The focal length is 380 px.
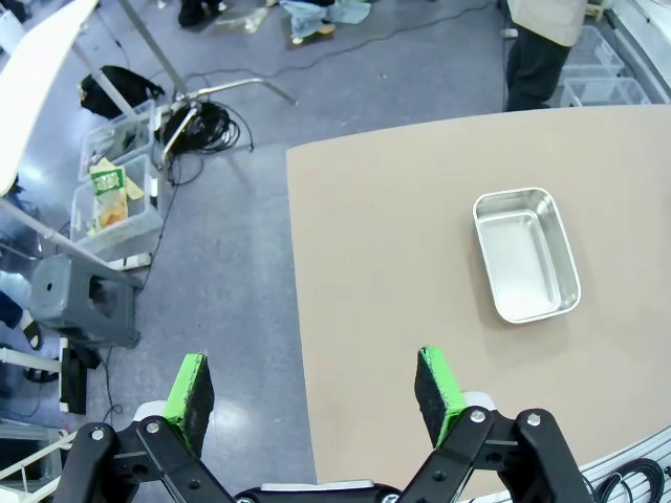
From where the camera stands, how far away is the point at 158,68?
7.142 ft

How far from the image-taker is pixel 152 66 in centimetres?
220.3

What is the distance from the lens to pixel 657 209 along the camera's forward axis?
0.493m

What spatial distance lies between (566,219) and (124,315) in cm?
167.3

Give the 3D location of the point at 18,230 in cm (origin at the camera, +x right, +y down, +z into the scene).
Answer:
(-214.6, -18.0, 194.0)

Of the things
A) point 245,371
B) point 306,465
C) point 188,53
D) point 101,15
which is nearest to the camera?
point 306,465

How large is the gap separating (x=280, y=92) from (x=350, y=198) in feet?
4.576

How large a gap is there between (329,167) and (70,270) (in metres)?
1.173

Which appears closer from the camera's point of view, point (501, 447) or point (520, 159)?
point (501, 447)

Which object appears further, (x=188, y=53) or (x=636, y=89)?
(x=188, y=53)

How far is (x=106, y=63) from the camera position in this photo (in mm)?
2383

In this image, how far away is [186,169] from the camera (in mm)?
1810

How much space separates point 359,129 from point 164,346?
1314 millimetres

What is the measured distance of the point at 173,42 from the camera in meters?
2.301

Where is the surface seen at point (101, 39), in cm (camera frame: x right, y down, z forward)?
(-210.6, -195.4, 256.9)

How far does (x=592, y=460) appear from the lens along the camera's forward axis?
0.395 m

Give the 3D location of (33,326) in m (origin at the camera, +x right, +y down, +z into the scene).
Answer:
(-1.707, 0.394, 1.647)

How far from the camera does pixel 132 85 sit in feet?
6.257

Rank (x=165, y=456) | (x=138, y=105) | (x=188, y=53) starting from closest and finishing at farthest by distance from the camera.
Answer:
(x=165, y=456)
(x=138, y=105)
(x=188, y=53)

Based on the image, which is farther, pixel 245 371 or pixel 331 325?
pixel 245 371

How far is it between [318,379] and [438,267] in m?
0.232

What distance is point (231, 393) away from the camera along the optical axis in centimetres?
137.1

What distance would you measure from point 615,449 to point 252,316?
1.298m
